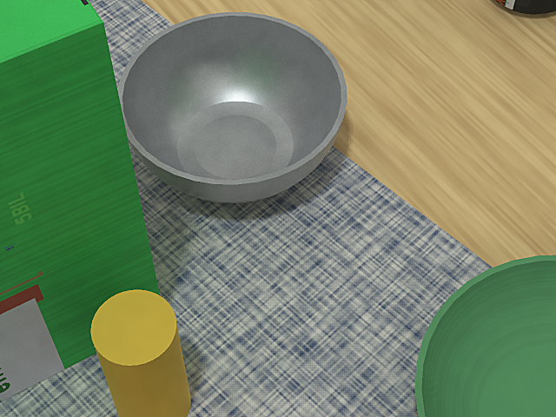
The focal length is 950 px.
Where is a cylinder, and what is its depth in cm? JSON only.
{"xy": [142, 355], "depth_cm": 37.7}
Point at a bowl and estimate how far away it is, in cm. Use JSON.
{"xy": [232, 105], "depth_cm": 54.7}
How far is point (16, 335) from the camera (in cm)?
41.4
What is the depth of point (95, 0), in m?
0.604
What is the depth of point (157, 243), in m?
0.498
